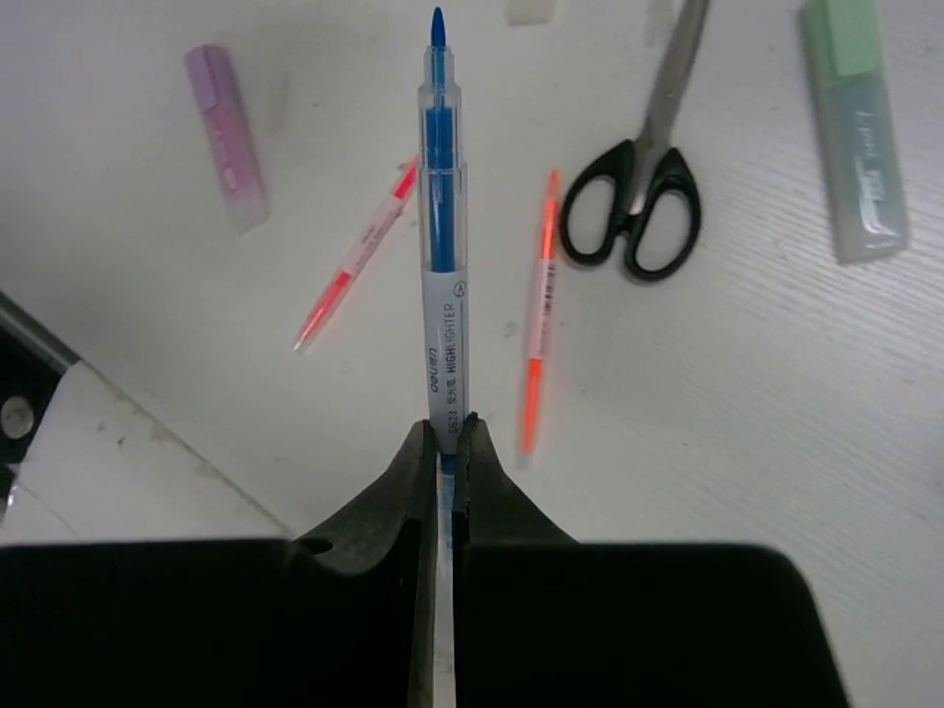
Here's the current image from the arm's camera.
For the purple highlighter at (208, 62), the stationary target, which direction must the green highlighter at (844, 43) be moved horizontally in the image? left
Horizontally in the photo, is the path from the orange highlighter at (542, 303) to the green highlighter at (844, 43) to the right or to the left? right
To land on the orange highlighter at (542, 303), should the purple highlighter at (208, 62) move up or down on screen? down
